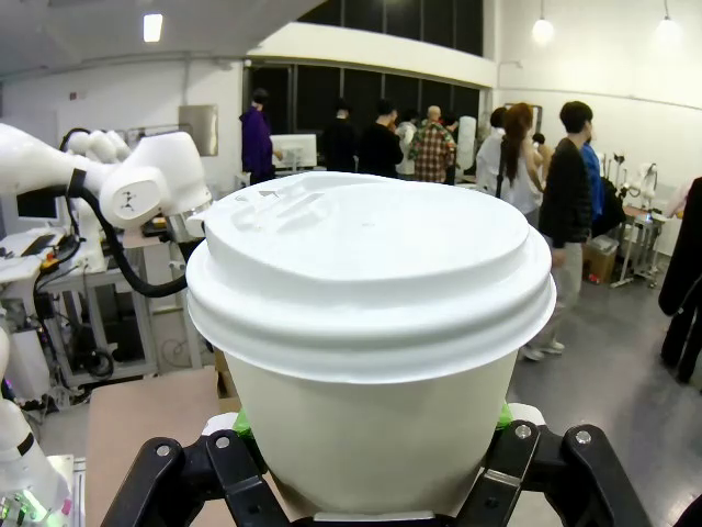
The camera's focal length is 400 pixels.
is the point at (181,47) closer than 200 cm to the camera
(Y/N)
N.
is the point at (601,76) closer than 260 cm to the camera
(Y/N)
N.
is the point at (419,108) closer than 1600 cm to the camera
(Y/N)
Y.
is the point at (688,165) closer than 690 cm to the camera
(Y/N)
Y.
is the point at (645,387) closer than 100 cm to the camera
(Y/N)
N.
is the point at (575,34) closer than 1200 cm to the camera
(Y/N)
Y.
